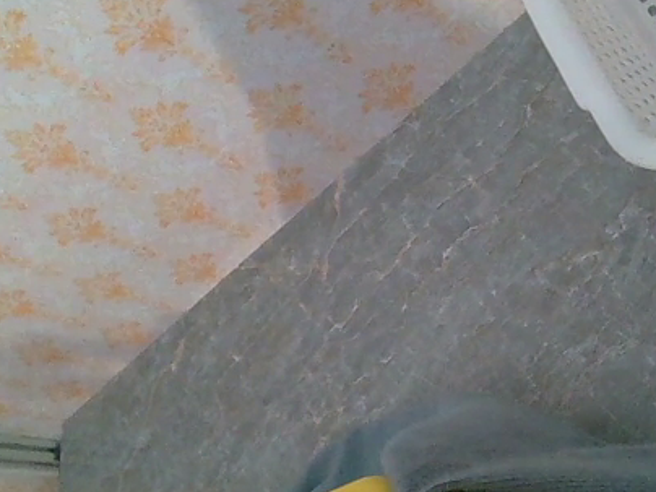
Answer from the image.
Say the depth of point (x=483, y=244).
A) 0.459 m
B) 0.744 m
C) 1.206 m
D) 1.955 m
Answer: A) 0.459 m
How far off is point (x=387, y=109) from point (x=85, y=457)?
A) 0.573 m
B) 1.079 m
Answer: A) 0.573 m
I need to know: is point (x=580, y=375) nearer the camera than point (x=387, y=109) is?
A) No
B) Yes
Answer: B) Yes
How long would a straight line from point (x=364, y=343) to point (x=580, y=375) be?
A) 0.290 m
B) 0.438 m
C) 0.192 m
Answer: C) 0.192 m
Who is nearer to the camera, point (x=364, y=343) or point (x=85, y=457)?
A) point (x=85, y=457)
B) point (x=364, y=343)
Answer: B) point (x=364, y=343)
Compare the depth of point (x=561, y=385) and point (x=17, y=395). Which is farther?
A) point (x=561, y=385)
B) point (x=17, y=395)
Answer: B) point (x=17, y=395)
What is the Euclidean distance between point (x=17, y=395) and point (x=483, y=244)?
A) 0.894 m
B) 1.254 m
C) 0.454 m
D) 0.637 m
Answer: D) 0.637 m
